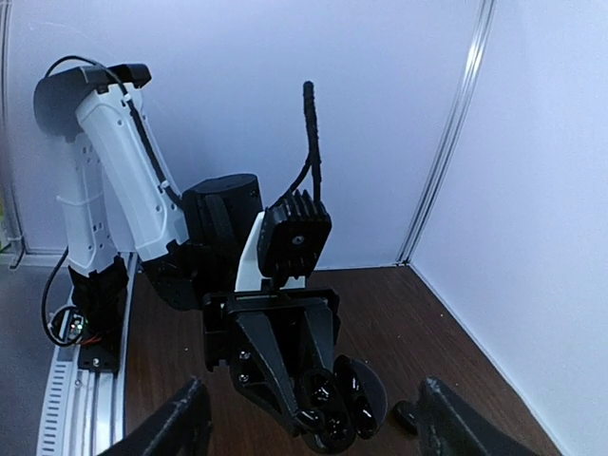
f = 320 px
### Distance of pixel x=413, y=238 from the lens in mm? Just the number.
905

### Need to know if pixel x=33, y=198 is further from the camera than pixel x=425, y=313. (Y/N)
N.

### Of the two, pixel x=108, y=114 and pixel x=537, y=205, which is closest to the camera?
pixel x=108, y=114

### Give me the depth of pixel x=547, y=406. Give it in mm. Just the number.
457

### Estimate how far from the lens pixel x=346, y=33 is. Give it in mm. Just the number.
562

